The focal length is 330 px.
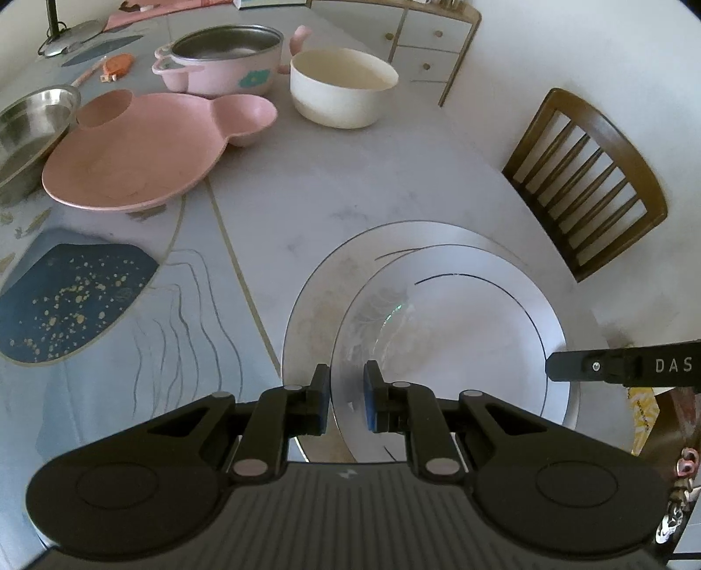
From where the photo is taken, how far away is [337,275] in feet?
0.59

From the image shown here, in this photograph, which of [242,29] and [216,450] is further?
[242,29]

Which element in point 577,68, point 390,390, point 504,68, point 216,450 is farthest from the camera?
point 504,68

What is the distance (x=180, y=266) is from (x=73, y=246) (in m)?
0.11

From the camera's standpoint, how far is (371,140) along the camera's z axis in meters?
0.31

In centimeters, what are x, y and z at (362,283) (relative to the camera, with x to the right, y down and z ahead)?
(0.8, -0.5, 18.0)

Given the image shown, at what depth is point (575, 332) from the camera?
252 millimetres

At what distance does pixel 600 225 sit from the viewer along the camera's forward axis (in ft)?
2.28

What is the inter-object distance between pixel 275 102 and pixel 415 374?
316mm

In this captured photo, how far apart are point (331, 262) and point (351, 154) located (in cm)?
16.1

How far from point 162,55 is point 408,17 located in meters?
0.80

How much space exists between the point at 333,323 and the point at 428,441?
0.10m

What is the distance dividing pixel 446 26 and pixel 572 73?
418mm

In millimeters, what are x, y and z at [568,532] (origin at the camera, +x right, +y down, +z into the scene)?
(37, 40, 34)

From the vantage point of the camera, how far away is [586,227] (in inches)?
29.19

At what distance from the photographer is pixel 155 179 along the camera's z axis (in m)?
0.24

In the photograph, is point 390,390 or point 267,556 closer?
point 267,556

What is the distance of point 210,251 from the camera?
0.22 m

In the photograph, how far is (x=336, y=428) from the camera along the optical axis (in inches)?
5.72

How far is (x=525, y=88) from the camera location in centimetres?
76.0

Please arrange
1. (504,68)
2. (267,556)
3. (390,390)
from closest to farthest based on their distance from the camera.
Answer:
(267,556), (390,390), (504,68)

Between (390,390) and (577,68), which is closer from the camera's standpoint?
(390,390)

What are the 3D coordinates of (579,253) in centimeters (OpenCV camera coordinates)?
(67.6, -11.4, 77.6)
